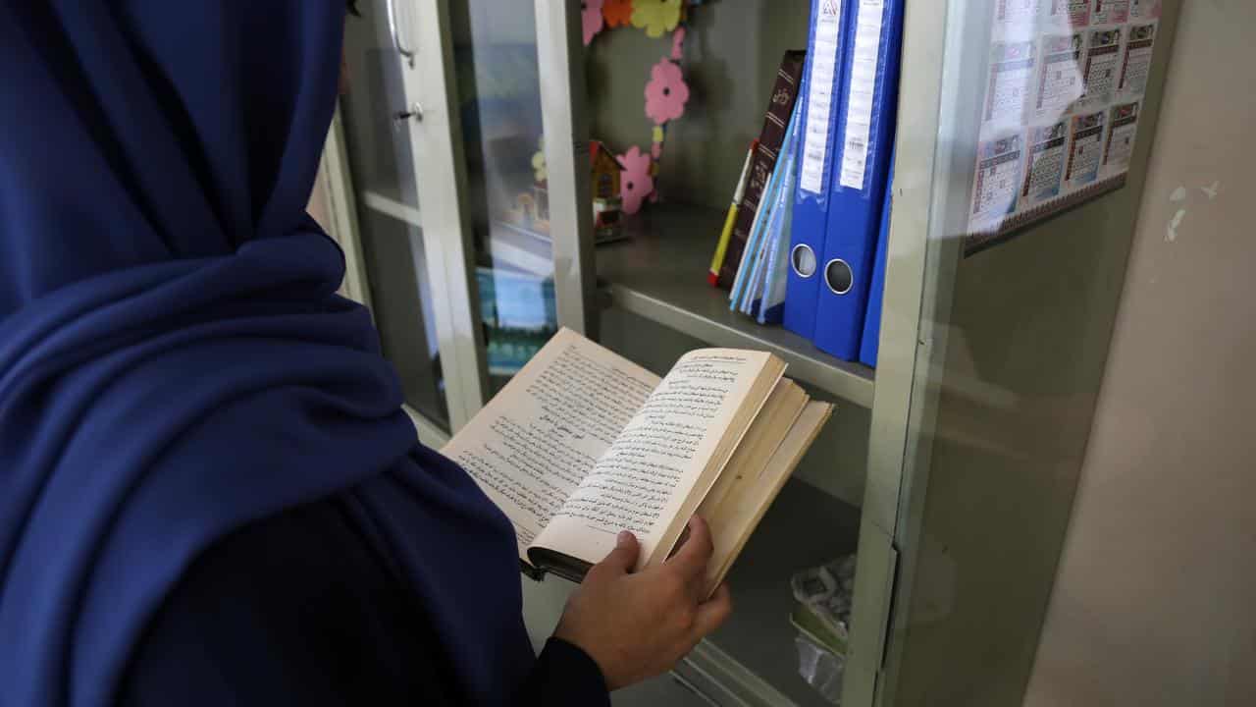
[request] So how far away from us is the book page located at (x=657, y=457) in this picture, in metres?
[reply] 0.72 m.
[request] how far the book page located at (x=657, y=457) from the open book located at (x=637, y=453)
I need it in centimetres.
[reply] 2 cm.
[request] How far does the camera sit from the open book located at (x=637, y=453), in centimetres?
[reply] 74 cm.
